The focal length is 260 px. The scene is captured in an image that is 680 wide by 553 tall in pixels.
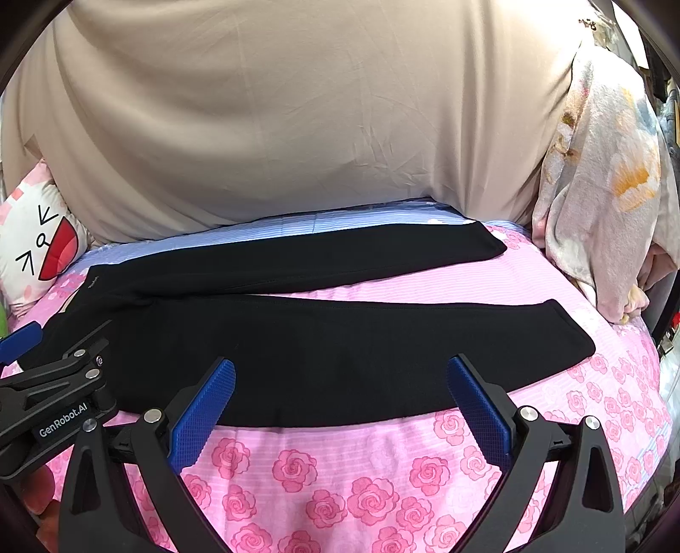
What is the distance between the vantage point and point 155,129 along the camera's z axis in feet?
1.053

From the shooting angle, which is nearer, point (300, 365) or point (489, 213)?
point (300, 365)

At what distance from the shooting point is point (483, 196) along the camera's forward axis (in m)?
0.514

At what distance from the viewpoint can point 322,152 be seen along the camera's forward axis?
0.420 meters

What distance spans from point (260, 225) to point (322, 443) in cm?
47.9

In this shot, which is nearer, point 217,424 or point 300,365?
point 217,424

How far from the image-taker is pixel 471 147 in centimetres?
44.4

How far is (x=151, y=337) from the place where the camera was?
0.276 metres

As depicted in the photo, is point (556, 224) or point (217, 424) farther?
point (556, 224)

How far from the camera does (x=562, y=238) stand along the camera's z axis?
41.6cm

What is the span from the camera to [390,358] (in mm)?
260

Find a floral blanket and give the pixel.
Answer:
(604, 192)

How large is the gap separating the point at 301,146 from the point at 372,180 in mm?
158

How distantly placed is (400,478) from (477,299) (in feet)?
0.900

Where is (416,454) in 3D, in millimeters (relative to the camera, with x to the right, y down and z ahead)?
(63, 140, 179)

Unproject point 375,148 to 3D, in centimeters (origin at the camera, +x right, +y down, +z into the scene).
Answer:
(6.5, -25.3, 43.4)

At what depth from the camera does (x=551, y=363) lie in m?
0.232

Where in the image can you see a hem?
(570, 336)

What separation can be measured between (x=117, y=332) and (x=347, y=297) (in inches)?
13.74
